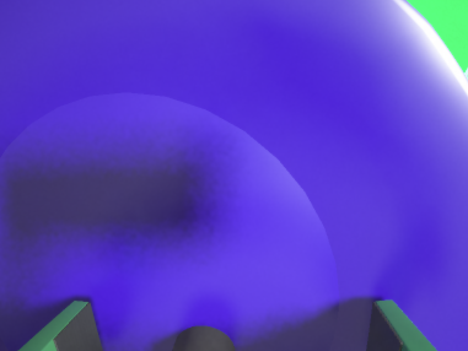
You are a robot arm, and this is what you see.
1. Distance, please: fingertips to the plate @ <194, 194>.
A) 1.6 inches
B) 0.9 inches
A
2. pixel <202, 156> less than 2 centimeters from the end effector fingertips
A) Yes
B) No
B
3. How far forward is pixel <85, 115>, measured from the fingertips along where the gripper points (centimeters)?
0.6 centimeters
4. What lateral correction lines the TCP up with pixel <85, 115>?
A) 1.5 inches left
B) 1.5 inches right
A
